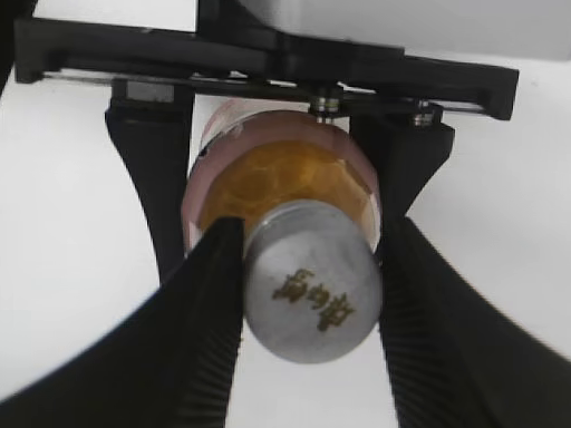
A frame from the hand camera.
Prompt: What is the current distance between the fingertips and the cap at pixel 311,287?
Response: 0.011 m

